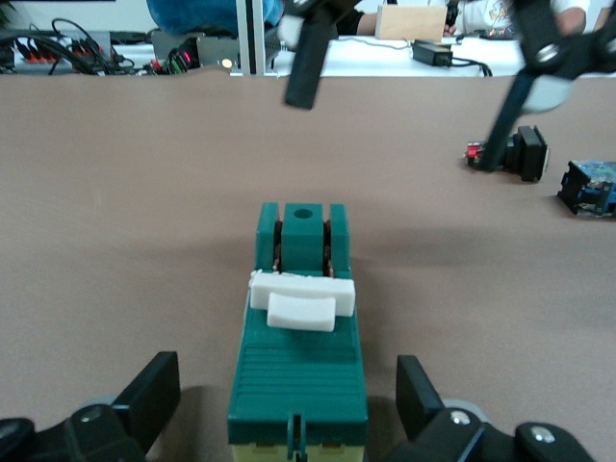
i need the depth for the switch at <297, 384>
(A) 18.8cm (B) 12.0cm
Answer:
(B)
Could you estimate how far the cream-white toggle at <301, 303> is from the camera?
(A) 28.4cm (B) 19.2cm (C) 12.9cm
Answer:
(C)
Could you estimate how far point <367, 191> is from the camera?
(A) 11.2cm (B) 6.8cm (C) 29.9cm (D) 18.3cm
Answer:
(C)
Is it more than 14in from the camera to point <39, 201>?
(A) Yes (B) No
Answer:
(B)
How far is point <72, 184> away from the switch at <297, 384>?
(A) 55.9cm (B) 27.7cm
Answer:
(B)
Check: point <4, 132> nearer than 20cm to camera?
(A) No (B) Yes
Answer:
(A)
